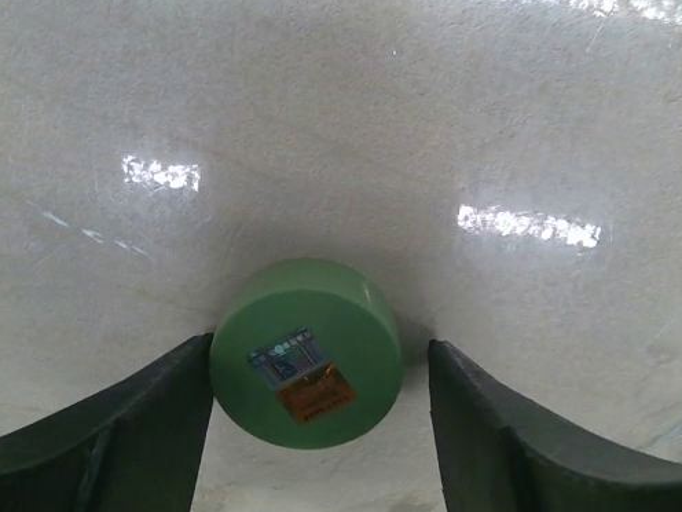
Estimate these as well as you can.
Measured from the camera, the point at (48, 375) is 156mm away.
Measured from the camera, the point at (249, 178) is 134mm away.
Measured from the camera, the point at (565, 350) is 152mm away.
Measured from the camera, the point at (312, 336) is 130mm away.
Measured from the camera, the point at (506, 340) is 151mm away.
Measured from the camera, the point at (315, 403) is 137mm away.
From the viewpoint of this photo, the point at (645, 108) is 126mm away.
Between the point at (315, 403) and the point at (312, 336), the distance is 20mm.
